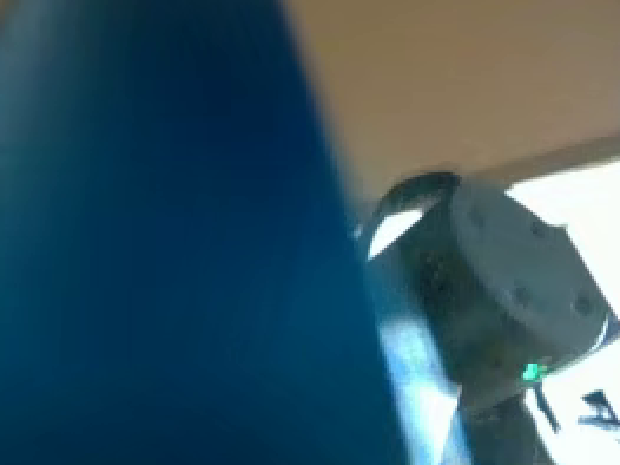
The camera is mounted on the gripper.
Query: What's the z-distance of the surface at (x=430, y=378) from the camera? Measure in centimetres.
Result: about 23.7cm
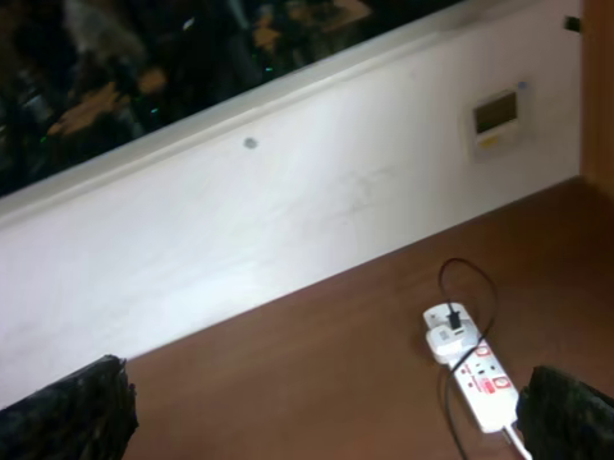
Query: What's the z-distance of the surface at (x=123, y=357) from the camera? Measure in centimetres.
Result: about 87.6cm
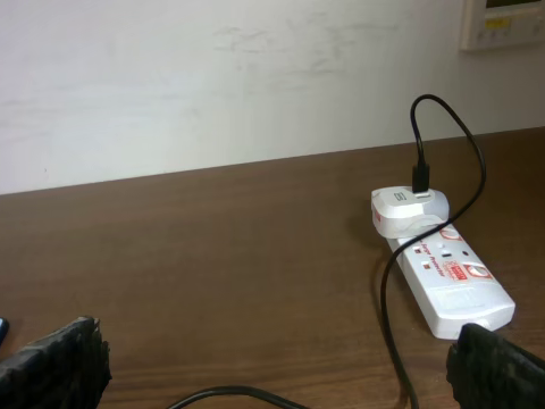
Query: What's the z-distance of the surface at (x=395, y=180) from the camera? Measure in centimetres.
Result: about 52.0cm
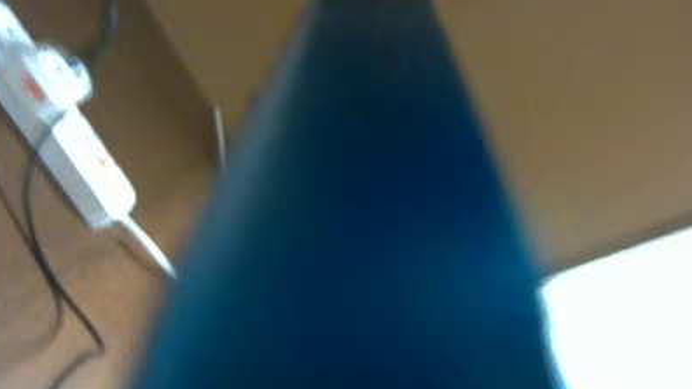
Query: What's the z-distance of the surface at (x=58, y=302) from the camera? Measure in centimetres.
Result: about 43.4cm
